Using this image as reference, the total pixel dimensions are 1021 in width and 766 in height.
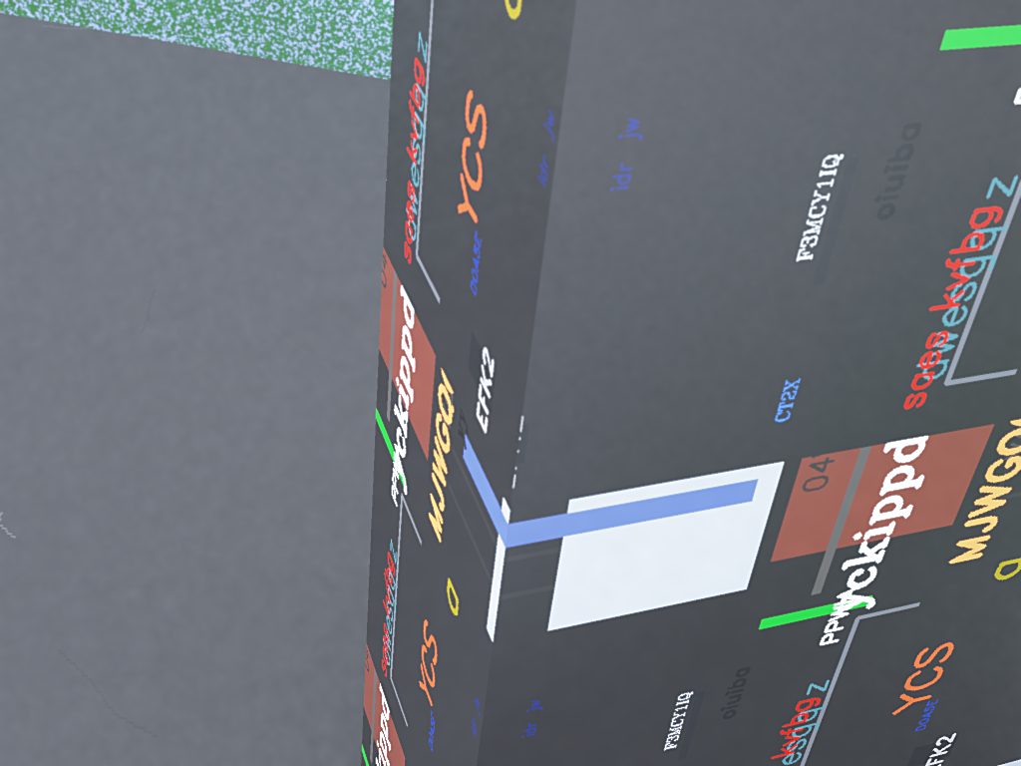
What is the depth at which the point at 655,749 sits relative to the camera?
0.731 feet

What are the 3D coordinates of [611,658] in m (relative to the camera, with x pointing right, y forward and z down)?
(0.015, 0.203, 0.041)

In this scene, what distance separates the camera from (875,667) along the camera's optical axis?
0.230 m

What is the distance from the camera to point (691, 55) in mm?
140

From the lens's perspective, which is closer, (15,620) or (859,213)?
(859,213)

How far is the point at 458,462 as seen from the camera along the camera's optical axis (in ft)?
0.638

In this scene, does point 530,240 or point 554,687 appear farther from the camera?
point 554,687

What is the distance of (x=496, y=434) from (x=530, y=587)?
2.4cm

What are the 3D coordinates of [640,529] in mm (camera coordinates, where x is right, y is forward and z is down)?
(18, 186, 20)

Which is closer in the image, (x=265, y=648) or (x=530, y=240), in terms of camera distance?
(x=530, y=240)

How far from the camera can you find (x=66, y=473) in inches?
15.68

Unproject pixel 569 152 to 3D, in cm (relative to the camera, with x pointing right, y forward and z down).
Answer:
(0.6, 14.3, -2.4)

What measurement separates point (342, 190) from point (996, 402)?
0.372 meters

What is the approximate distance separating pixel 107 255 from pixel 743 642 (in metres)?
0.336

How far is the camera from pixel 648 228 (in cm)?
15.3

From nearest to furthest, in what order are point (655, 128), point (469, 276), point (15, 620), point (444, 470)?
1. point (655, 128)
2. point (469, 276)
3. point (444, 470)
4. point (15, 620)

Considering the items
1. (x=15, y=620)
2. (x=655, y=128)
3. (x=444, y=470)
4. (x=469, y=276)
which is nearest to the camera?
(x=655, y=128)

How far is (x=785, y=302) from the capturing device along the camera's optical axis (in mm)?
168

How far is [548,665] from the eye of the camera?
7.82 inches

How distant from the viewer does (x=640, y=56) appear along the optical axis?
0.138 metres

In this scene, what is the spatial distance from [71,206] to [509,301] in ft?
1.256

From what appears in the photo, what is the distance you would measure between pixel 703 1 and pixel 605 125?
0.051 feet

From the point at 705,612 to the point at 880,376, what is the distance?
4.5 centimetres
